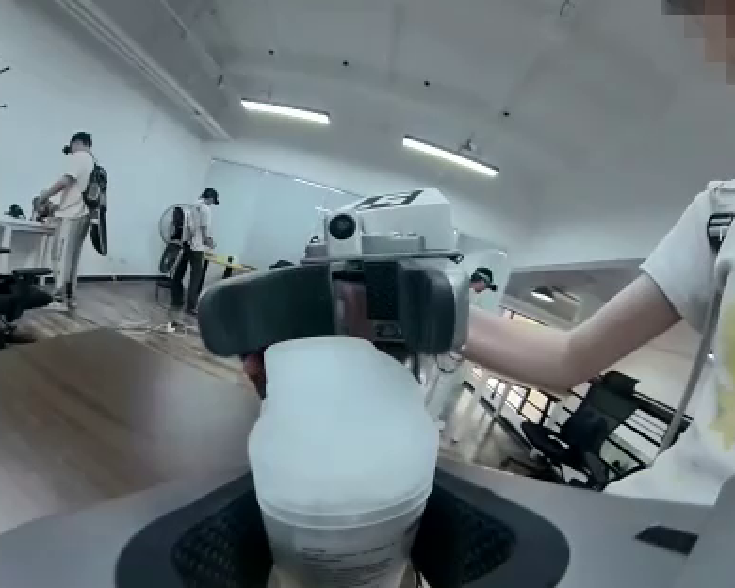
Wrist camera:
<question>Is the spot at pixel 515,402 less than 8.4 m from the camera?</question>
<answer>Yes</answer>
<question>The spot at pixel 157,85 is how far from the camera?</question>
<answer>247.5 cm</answer>
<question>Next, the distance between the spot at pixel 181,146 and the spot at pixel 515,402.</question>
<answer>591.1 cm</answer>
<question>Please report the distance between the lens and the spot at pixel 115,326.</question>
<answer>187.8 cm</answer>
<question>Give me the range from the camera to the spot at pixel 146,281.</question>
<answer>345.3 cm</answer>
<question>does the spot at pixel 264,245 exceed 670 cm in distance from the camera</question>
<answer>No</answer>
